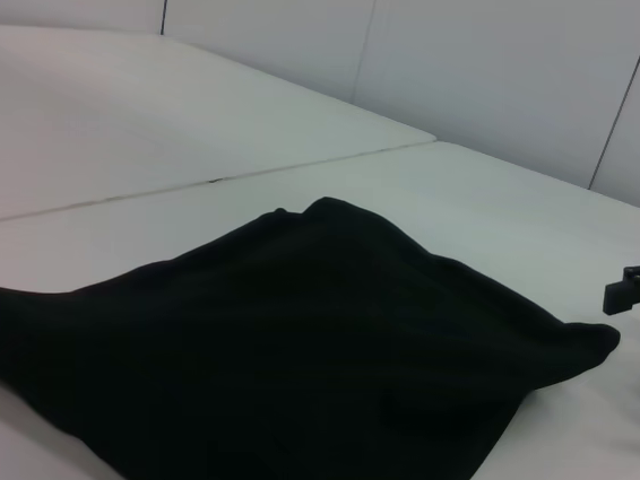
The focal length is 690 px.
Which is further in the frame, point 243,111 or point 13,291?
point 243,111

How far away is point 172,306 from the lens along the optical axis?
36.2 centimetres

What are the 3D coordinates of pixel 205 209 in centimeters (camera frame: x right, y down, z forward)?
(-8.6, -2.3, 51.5)

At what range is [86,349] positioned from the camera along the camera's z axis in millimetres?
312

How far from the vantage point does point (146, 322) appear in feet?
1.116

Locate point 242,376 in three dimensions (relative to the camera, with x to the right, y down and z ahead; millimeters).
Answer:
(-36, 64, 320)

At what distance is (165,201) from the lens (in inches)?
20.17

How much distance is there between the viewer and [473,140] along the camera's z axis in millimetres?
923

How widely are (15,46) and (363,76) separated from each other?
456mm

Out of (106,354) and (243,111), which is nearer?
(106,354)

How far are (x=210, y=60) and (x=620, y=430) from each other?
868 mm

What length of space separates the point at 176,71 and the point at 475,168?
42.1cm

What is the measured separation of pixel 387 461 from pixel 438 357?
3.60 inches

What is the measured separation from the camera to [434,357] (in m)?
0.372

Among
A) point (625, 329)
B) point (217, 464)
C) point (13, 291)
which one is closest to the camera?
point (217, 464)

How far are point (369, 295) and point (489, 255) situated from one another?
173 mm

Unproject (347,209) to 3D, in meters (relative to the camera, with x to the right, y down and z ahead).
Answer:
(0.021, -0.023, 0.516)

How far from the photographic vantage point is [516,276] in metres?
0.529

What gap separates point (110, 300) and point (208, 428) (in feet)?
0.361

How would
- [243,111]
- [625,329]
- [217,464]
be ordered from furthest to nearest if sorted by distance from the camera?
[243,111], [625,329], [217,464]

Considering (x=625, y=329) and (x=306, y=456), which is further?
(x=625, y=329)

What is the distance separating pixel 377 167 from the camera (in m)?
0.725

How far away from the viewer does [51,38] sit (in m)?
0.957
